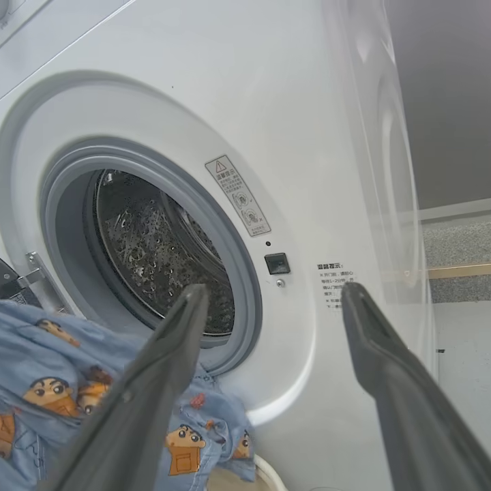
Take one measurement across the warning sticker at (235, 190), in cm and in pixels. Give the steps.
Physical size ≈ 8.4 cm
Edges: (215, 159), (263, 233)
Size in the image = √((263 − 215)² + (233 − 159)²) = 88 px
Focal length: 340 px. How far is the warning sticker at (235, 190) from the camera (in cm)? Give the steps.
Distance = focal length × physical size ÷ size in the image = 340 × 8.4 ÷ 88 = 32.5 cm
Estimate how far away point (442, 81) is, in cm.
96.4
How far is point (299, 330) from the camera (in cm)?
36.4
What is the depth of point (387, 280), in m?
0.302
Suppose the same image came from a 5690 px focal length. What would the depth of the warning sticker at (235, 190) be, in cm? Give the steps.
Distance = focal length × physical size ÷ size in the image = 5690 × 8.4 ÷ 88 = 543.1 cm
